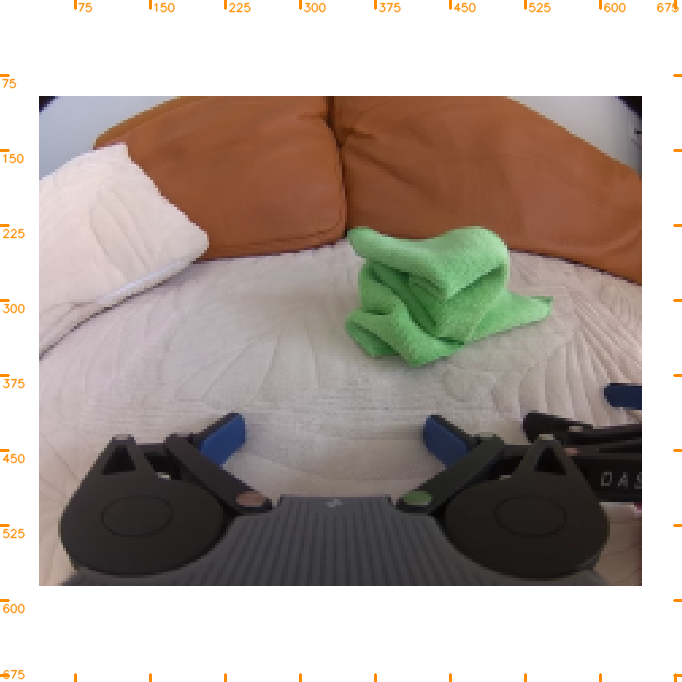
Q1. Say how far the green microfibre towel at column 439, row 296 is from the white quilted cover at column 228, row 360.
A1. Approximately 0.143 m.

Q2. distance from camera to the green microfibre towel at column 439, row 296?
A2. Approximately 0.162 m.

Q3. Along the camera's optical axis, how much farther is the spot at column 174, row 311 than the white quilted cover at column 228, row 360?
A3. Approximately 0.059 m.

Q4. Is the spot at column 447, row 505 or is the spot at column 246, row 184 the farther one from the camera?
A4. The spot at column 246, row 184.

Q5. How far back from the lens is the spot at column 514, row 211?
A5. Approximately 0.345 m.

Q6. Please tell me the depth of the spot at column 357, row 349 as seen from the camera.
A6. Approximately 0.192 m.

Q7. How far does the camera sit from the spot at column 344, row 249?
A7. Approximately 0.341 m.

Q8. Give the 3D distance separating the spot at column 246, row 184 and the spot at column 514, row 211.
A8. Approximately 0.409 m.

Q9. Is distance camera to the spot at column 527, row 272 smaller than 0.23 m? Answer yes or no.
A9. No.

